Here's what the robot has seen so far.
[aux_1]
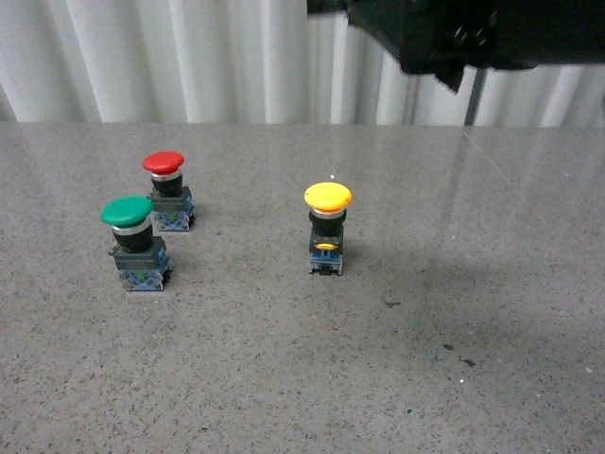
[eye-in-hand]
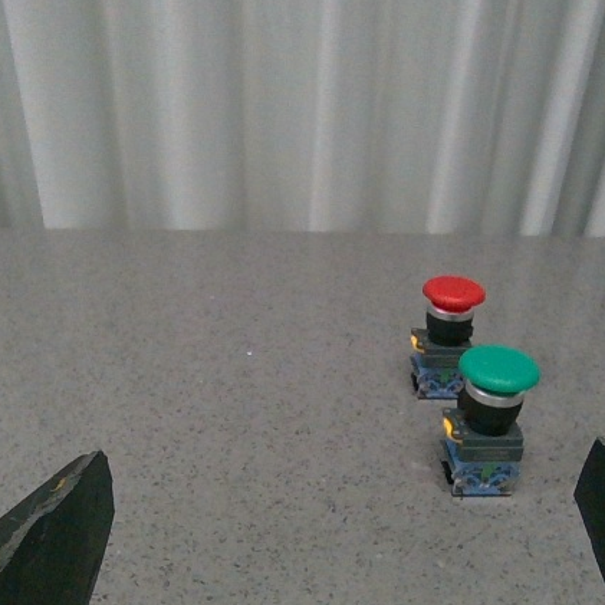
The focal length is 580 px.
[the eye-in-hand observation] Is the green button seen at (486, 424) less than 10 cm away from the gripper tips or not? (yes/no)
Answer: No.
